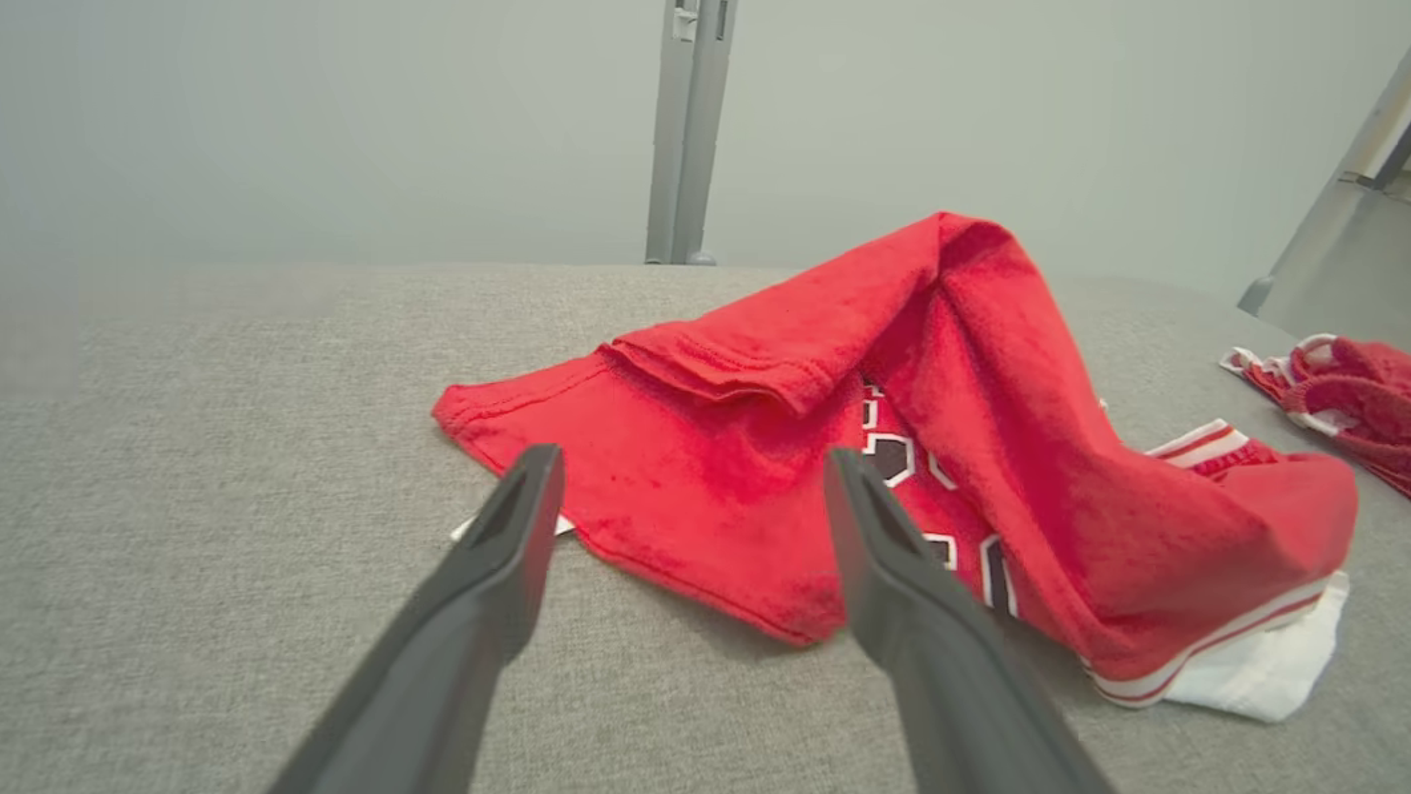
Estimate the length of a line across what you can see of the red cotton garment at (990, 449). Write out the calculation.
Real size ≈ 29.3 cm
Edges: (547, 369), (1354, 516)
Size in the image = √((1354 - 547)² + (516 - 369)²) = 820 px
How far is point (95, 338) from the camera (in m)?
0.29
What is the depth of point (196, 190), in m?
0.61
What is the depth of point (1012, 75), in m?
0.73
